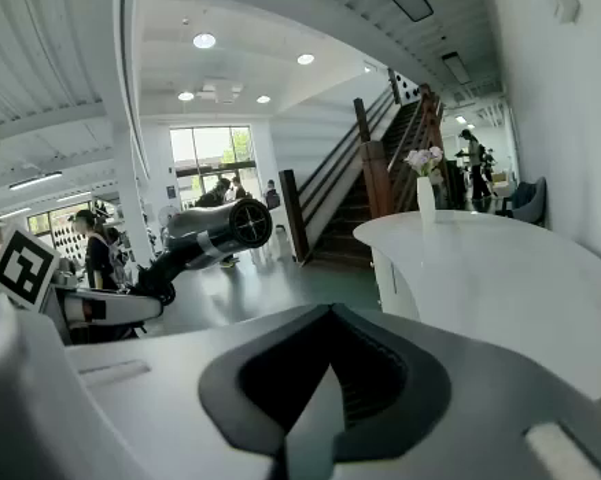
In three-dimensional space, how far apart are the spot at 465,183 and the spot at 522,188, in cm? 352.4 centimeters
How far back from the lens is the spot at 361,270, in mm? 2252 millimeters
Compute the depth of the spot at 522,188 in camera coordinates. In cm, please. 100.4 centimeters
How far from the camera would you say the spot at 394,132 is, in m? 3.664 meters
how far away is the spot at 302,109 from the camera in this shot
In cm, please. 276.8 centimeters
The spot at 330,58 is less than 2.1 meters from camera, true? no
